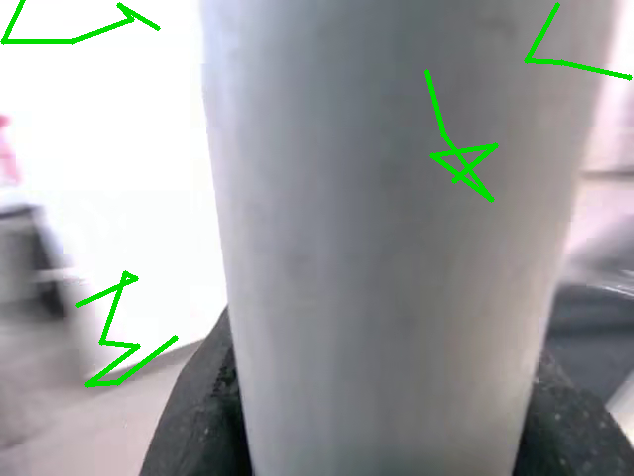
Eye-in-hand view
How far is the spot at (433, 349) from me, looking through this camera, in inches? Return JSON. {"answer_in": 2.0}
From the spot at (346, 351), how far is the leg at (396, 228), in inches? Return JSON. {"answer_in": 0.7}
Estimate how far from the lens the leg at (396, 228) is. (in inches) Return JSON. {"answer_in": 1.8}
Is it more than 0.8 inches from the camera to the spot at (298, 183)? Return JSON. {"answer": true}
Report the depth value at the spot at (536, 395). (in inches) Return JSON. {"answer_in": 2.4}
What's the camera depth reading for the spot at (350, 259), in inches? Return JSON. {"answer_in": 1.8}
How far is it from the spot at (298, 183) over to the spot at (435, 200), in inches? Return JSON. {"answer_in": 0.6}
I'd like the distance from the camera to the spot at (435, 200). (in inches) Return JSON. {"answer_in": 1.7}
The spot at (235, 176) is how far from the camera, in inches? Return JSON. {"answer_in": 2.0}
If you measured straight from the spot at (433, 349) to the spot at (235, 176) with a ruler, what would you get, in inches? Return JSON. {"answer_in": 1.3}
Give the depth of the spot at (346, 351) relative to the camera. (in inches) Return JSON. {"answer_in": 2.0}
